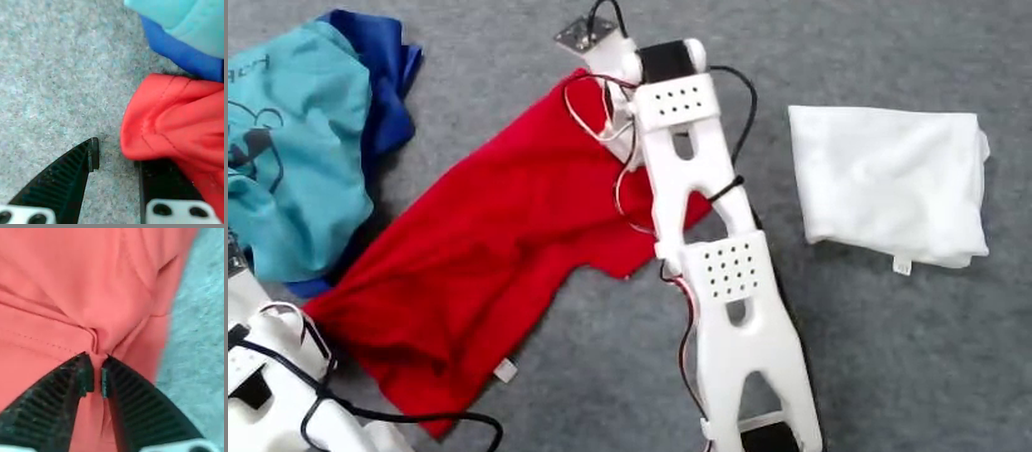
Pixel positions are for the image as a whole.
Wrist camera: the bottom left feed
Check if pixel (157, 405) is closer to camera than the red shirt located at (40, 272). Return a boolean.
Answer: True
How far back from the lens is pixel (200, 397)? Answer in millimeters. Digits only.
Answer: 162
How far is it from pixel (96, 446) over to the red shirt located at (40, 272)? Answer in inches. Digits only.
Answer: 3.7
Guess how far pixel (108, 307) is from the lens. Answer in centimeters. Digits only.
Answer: 12.9
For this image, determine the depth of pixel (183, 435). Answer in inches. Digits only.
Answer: 3.4
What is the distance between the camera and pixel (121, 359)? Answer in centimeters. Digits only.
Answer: 14.1
